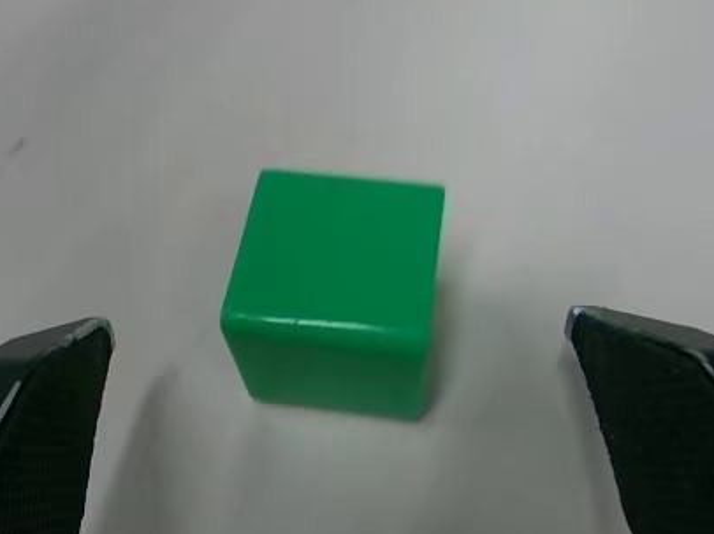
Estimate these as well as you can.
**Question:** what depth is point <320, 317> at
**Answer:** The depth of point <320, 317> is 0.10 m.

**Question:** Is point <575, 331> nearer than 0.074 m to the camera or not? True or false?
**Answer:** False.

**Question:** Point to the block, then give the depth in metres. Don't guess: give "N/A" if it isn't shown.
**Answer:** <333, 292>, 0.10 m

